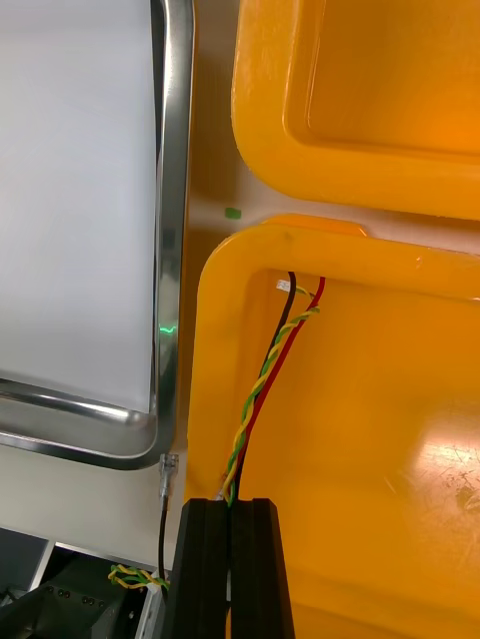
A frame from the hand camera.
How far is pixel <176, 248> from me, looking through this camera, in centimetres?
Roughly 17.3 cm

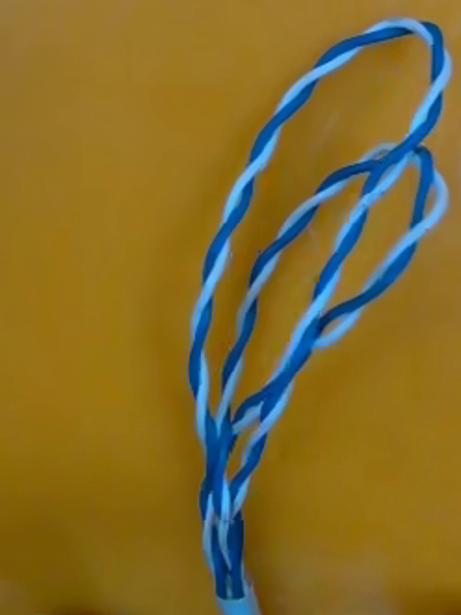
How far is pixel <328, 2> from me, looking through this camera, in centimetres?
Roughly 8.4 cm

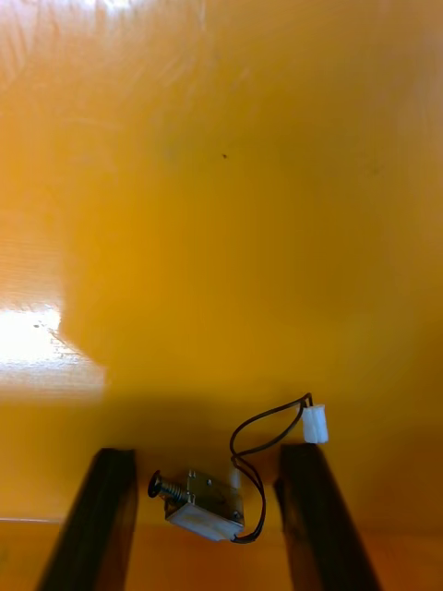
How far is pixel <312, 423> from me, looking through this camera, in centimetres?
Roughly 8.6 cm

